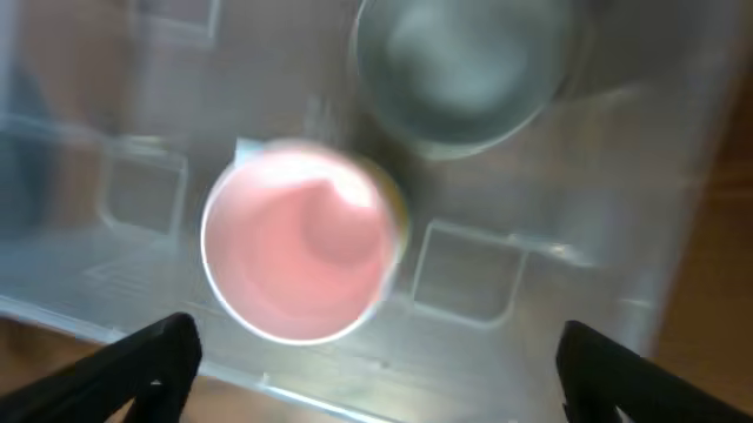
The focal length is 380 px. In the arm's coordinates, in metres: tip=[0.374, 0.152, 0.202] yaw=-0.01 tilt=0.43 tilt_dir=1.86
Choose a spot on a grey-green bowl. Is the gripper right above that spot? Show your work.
Grey-green bowl: at (464, 65)
Spot straight below the gripper: (409, 248)
Offset right in the picture ≈ 0.040 m
Offset up in the picture ≈ 0.136 m
Picture right, in the arm's axes = (cos(yaw), sin(yaw)) = (cos(-0.01), sin(-0.01)) = (1.000, -0.010)
Picture up, in the arm's axes = (-sin(yaw), cos(yaw)) = (0.010, 1.000)
Move = offset right · picture right + offset up · picture up = 0.040 · (1.000, -0.010) + 0.136 · (0.010, 1.000) = (0.041, 0.136) m
New position = tip + move = (0.374, 0.152) + (0.041, 0.136) = (0.415, 0.288) m
Distance to move = √(0.041² + 0.136²) = 0.142 m
Lined up (within 0.02 m)? 0.142 ≥ 0.02, so no
